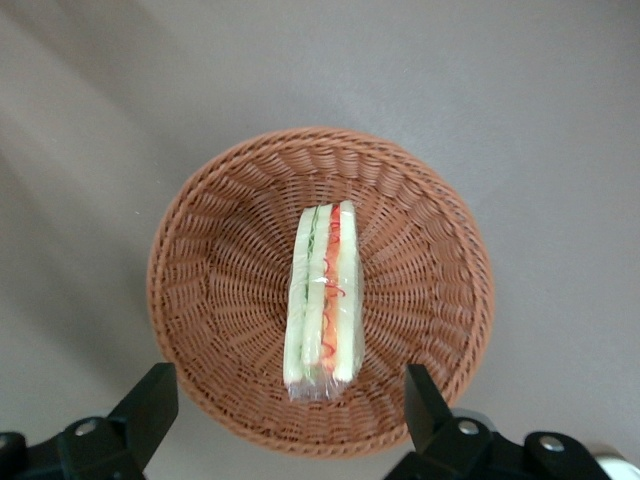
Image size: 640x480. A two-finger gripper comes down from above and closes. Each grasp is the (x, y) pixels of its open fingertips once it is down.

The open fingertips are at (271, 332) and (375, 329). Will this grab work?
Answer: Yes

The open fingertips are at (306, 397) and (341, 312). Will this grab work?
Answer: No

